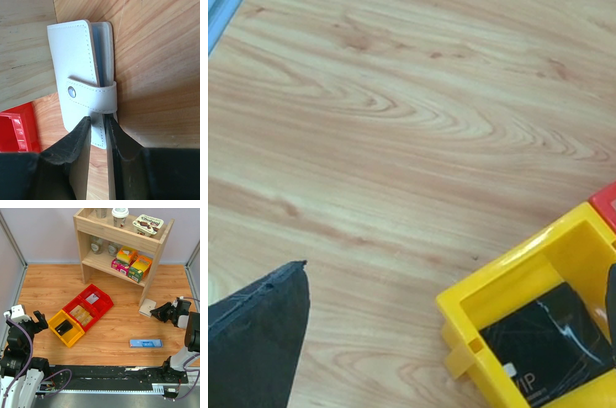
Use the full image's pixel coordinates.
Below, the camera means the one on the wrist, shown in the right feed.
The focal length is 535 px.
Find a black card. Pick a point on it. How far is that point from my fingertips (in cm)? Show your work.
Where the fingertips would meet: at (456, 272), depth ≈ 14.9 cm
Black card: at (547, 345), depth ≈ 36.8 cm
Forward = object depth - fingertip depth = 36.8 - 14.9 = 21.9 cm
Right of the fingertips ≈ 6.1 cm
Down from the fingertips ≈ 7.6 cm
Straight-line distance = sqrt(forward^2 + right^2 + down^2) = sqrt(21.9^2 + 6.1^2 + 7.6^2) = 24.0 cm
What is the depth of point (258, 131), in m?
0.414
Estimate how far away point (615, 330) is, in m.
0.140
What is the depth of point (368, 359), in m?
0.353
